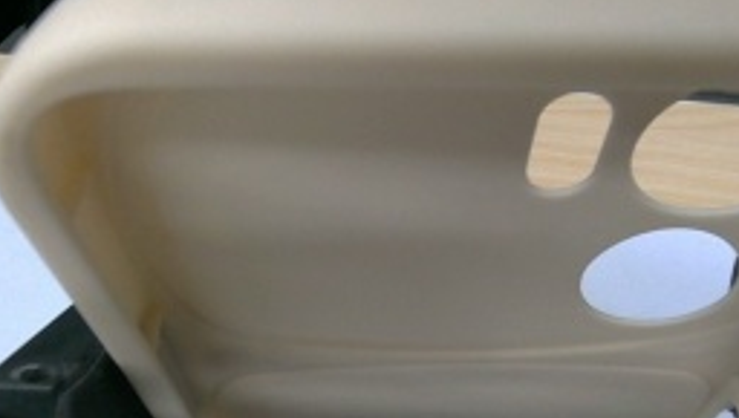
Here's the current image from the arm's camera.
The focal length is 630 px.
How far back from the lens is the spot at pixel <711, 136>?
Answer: ~0.329 m
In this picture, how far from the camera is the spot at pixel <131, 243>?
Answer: ~0.063 m
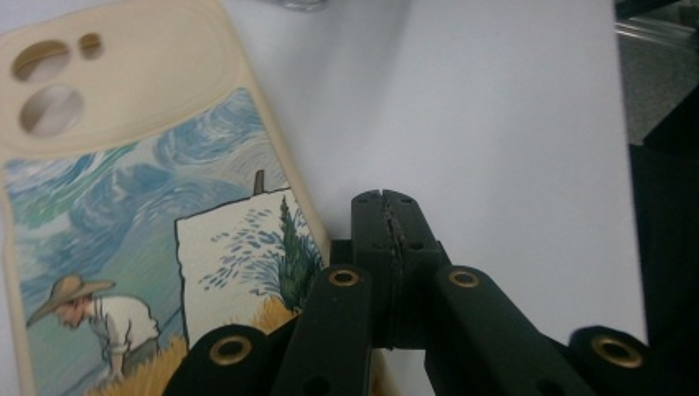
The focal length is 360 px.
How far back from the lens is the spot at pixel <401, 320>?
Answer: ~0.077 m
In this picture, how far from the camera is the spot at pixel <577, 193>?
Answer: ~0.130 m
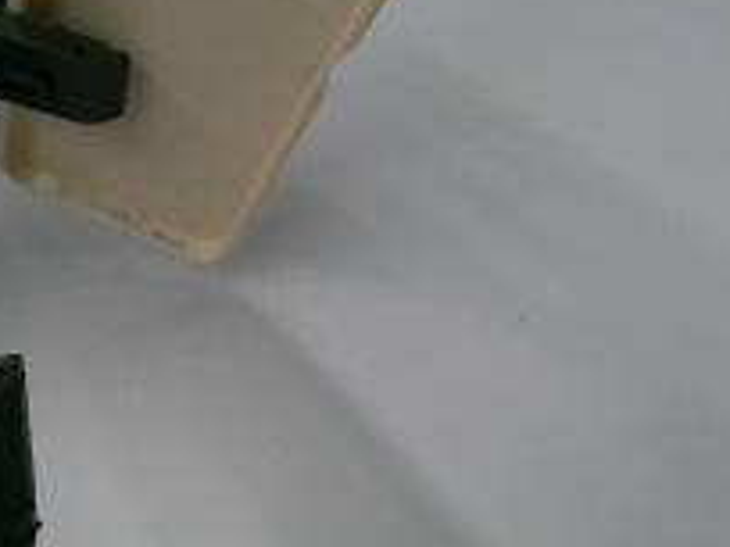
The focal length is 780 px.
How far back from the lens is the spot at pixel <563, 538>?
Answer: ~0.200 m
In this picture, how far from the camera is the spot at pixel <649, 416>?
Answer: ~0.218 m
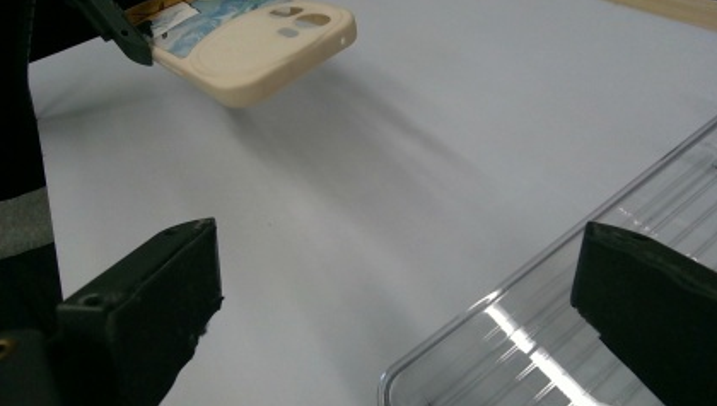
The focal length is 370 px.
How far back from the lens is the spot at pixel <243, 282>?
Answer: ~0.223 m
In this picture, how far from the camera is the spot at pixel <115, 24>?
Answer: ~0.188 m
